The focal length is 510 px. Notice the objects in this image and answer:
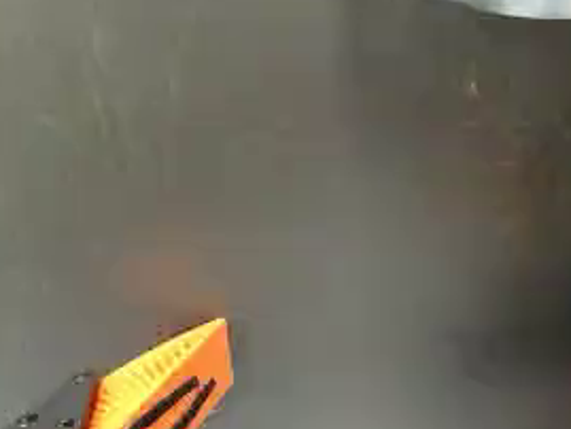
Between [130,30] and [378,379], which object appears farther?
[378,379]

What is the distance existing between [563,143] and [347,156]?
3.23 inches

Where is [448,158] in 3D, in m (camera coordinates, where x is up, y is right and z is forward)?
(0.020, 0.056, 0.169)

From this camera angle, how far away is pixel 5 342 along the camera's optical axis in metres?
0.177

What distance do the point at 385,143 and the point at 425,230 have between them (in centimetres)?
3.8

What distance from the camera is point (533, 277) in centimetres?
19.5

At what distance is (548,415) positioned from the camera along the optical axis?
23.5 centimetres

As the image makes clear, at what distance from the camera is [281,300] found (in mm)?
183

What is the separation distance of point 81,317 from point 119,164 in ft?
0.160

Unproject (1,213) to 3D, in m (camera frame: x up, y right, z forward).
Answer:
(0.000, -0.074, 0.159)

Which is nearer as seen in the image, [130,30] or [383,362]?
[130,30]

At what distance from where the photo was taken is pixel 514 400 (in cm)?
22.7

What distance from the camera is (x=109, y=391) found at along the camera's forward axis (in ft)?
0.493

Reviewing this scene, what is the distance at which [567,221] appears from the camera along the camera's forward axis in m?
0.185

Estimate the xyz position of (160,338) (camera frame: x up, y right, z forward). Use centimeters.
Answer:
(-4.0, -3.9, 18.0)

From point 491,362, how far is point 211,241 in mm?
136

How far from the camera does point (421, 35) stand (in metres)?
0.150

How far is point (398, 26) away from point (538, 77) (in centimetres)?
5.3

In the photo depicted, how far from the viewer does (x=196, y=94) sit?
0.155 meters

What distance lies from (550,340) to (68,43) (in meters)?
0.213
